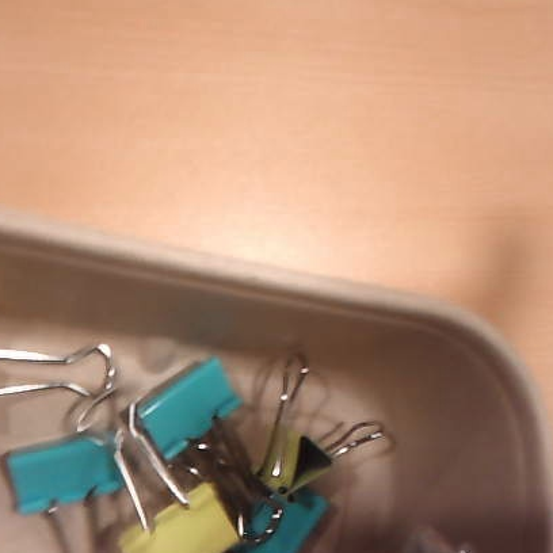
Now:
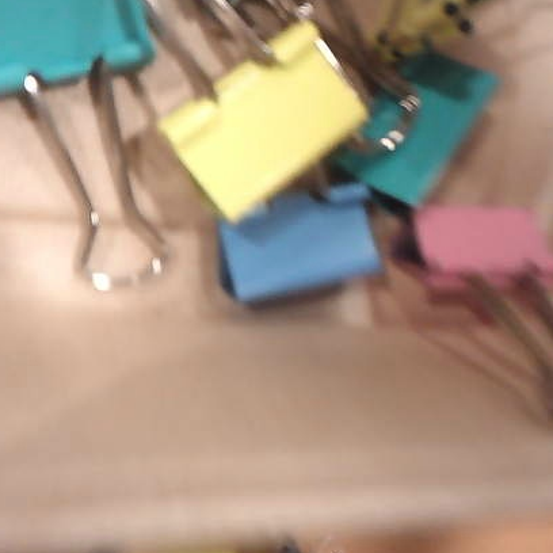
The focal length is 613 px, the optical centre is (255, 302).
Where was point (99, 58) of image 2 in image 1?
[91, 490]
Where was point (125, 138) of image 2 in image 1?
[101, 528]
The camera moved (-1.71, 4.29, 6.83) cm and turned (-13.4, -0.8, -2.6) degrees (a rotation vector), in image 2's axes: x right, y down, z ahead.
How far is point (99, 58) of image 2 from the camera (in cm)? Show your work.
In image 1: (91, 490)
Lens distortion: small
Corrected for the turn = (91, 490) rotated by (13.4, 0.8, 2.6) degrees = (102, 334)
Parallax in y = 334 - 58 = 276 px
Pixels from centre = 334 - 302 = 32 px
Depth = (focal length × move down - pixels from centre × move ahead) / parallax = (613 × 4.29 - 32 × 6.83) / 276 = (2629.77 - 218.56) / 276 = 2411.21 / 276 = 8.7 cm
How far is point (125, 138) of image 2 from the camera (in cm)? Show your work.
In image 1: (101, 528)
Lens distortion: small
Corrected for the turn = (101, 528) rotated by (13.4, 0.8, 2.6) degrees = (112, 369)
Parallax in y = 369 - 138 = 231 px
Pixels from centre = 369 - 302 = 67 px
Depth = (focal length × move down - pixels from centre × move ahead) / parallax = (613 × 4.29 - 67 × 6.83) / 231 = (2629.77 - 457.61) / 231 = 2172.16 / 231 = 9.4 cm
